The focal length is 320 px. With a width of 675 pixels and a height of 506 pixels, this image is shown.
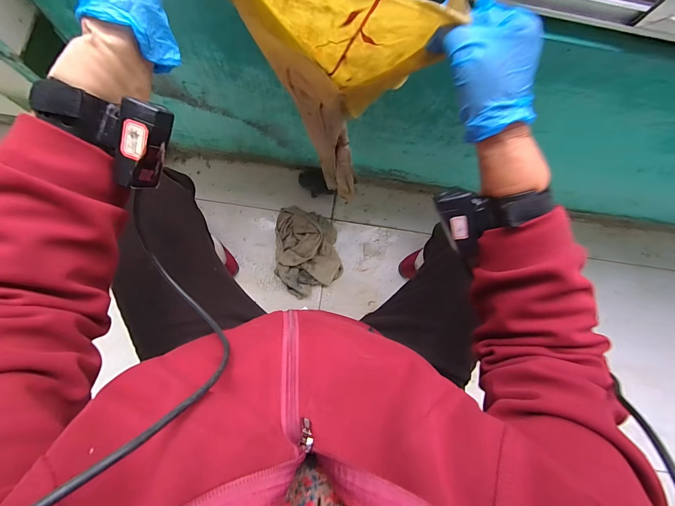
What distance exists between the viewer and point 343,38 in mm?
349

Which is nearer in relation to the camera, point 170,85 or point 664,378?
point 170,85

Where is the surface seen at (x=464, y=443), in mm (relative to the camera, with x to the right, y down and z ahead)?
(79, 118, 198)

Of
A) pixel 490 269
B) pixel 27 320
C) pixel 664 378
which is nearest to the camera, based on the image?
pixel 27 320

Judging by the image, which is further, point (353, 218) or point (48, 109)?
point (353, 218)

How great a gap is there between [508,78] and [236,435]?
317mm

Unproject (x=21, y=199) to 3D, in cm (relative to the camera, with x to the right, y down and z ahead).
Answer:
(-22.7, -3.8, 23.0)

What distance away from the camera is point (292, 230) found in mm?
940

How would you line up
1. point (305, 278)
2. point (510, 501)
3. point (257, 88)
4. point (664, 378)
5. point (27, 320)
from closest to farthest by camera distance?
1. point (510, 501)
2. point (27, 320)
3. point (257, 88)
4. point (305, 278)
5. point (664, 378)

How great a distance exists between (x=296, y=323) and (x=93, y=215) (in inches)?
7.54

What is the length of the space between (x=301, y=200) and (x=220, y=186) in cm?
25.1

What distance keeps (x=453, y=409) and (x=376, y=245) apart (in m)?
0.773

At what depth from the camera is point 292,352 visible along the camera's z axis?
0.270 meters

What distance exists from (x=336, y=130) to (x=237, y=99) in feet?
1.018

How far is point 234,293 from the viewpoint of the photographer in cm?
52.6

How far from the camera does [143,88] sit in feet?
0.911

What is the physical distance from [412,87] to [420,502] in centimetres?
60.2

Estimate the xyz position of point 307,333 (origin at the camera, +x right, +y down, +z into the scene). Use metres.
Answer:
(-0.027, 0.074, 0.293)

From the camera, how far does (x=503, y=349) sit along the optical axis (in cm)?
31.4

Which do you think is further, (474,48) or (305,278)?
(305,278)

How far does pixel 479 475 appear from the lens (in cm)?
18.4

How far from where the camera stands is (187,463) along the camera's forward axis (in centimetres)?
16.3

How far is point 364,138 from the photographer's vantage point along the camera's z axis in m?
0.763
